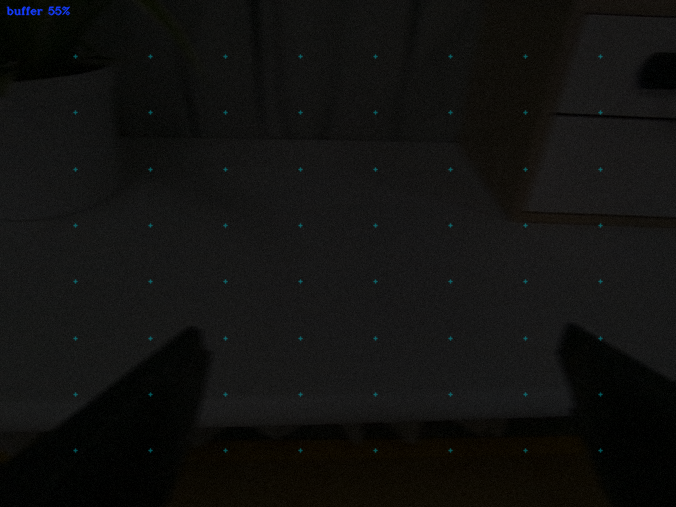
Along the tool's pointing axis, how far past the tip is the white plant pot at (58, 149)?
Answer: 32.0 centimeters
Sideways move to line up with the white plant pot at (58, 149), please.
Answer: left by 27.6 centimeters
